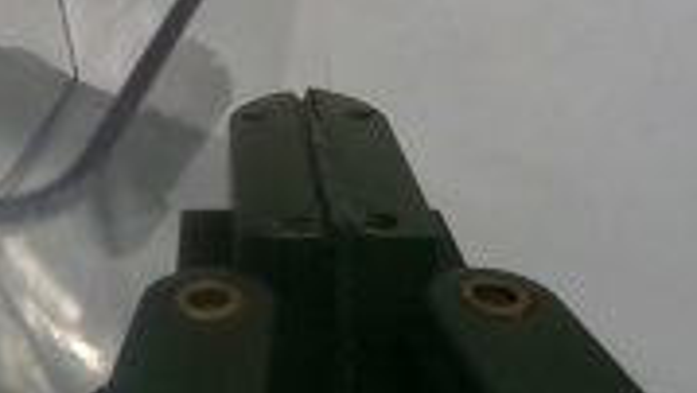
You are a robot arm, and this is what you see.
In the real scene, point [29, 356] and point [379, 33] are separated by 0.10m, point to point.
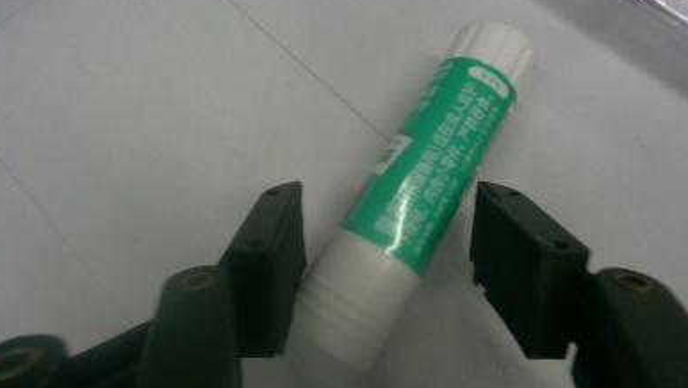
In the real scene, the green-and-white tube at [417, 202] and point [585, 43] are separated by 0.09m, point to point.
